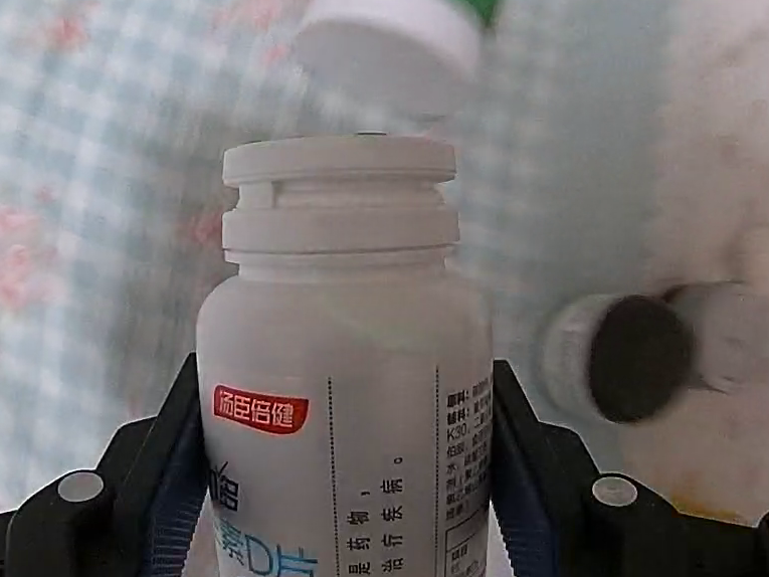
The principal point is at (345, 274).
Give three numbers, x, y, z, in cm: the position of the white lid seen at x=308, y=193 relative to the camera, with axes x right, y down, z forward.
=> (-0.6, -0.4, 9.1)
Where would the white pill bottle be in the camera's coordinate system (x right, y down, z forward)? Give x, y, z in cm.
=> (0.0, 2.5, 8.2)
